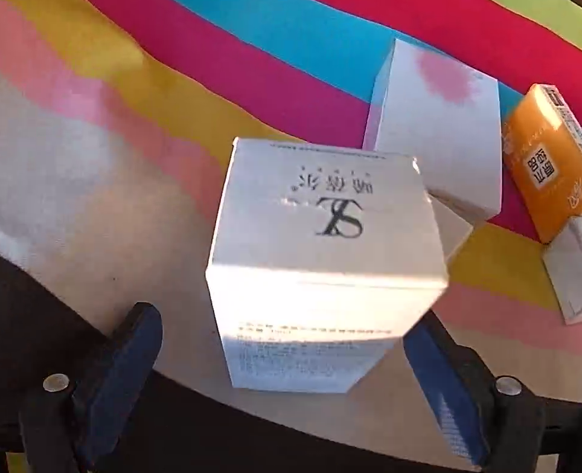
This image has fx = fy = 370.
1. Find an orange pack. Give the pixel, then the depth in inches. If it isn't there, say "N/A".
(553,157), 6.1 in
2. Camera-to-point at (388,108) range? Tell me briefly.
I'd say 6.2 in.
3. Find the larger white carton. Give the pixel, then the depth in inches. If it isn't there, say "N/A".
(439,127), 6.2 in
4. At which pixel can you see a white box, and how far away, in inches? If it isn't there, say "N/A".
(324,266), 2.4 in
